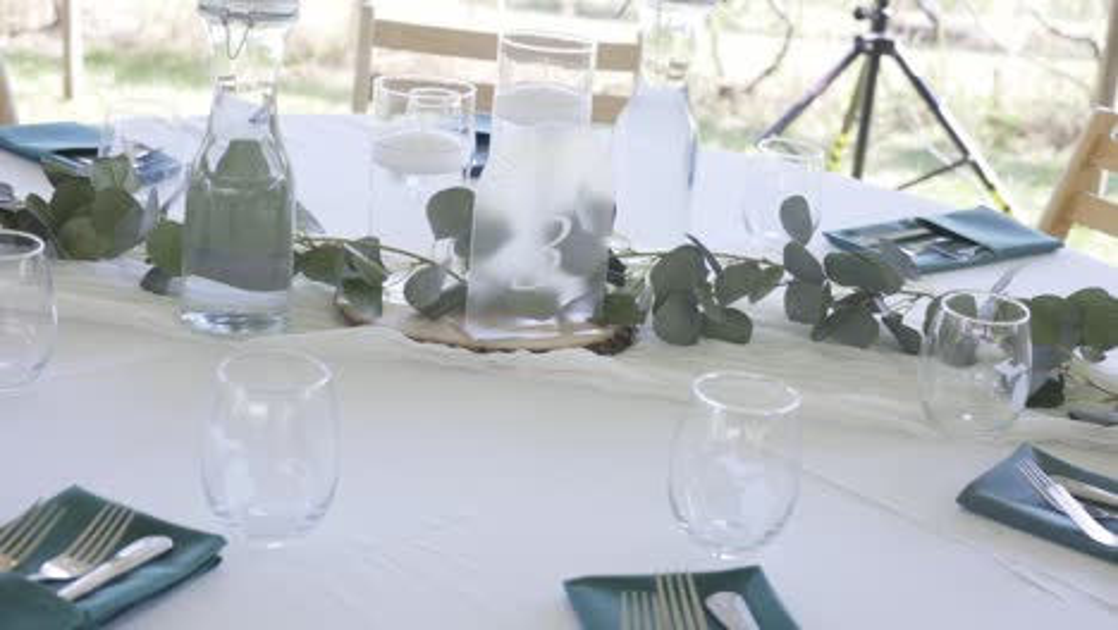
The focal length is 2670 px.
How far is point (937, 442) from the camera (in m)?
2.152
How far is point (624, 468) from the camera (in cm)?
206.4
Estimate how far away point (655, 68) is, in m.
2.471
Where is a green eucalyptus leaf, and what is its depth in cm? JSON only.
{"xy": [863, 273], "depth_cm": 229.3}
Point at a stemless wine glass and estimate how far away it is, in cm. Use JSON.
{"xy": [271, 447], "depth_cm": 186.2}
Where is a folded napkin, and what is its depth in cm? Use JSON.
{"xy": [951, 239], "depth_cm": 263.0}
